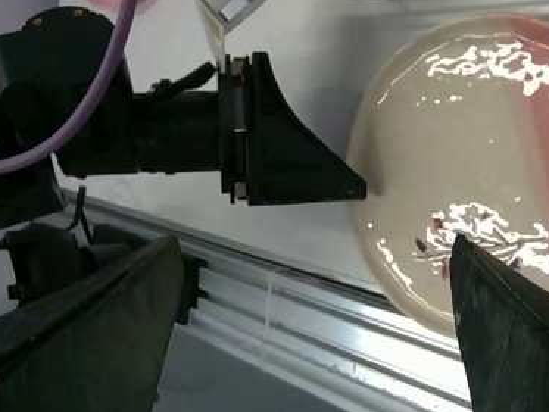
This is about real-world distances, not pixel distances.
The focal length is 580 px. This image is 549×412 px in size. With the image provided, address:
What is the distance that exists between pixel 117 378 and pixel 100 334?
12 mm

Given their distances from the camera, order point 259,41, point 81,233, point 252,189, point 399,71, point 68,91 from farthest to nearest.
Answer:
1. point 81,233
2. point 259,41
3. point 399,71
4. point 252,189
5. point 68,91

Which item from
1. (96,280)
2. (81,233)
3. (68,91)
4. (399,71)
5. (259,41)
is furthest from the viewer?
(81,233)

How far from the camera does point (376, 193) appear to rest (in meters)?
0.427

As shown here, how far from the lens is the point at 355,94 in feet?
1.439

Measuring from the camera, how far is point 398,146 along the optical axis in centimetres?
41.1

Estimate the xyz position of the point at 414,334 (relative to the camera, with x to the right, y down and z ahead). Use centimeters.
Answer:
(10.0, 9.2, 40.8)

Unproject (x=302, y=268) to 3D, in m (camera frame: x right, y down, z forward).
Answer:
(0.024, 0.052, 0.489)

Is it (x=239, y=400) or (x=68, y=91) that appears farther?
(x=239, y=400)

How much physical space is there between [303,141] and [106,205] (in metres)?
0.399

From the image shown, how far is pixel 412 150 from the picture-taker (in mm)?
403

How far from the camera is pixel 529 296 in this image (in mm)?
98

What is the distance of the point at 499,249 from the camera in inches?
14.14

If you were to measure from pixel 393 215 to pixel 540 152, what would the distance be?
11.8 cm

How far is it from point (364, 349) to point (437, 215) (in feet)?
0.402

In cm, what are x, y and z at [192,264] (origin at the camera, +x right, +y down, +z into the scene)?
(-8.0, 5.7, 58.9)

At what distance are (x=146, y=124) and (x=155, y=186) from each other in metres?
0.275

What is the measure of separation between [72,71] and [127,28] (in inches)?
1.47

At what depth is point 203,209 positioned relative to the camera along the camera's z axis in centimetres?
58.2

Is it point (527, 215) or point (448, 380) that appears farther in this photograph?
point (448, 380)

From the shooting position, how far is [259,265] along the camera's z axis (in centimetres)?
52.4

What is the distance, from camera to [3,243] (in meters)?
0.535
